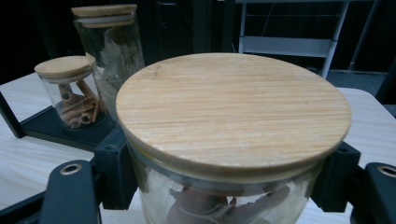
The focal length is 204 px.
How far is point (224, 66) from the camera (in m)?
0.09
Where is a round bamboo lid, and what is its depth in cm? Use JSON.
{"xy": [233, 116], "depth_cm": 6.0}
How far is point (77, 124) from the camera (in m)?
0.28
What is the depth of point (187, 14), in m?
1.88
